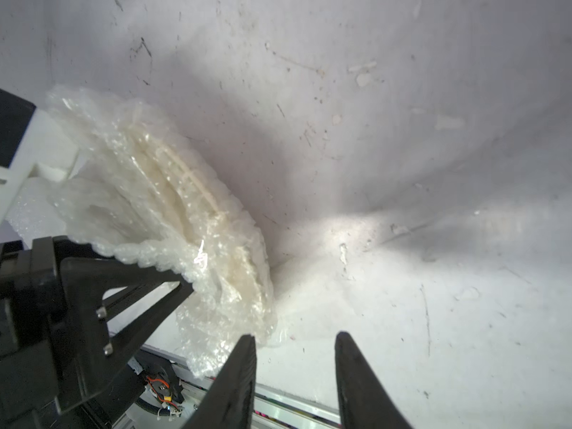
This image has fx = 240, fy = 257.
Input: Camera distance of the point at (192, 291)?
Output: 7.3 inches
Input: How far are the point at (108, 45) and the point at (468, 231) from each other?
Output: 9.3 inches
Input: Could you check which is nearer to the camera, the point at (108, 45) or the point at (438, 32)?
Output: the point at (438, 32)
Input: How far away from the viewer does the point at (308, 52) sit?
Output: 4.1 inches
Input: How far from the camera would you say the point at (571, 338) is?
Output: 3.8 inches
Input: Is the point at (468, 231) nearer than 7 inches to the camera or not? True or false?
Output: true
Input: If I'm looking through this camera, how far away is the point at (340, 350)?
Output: 3.4 inches
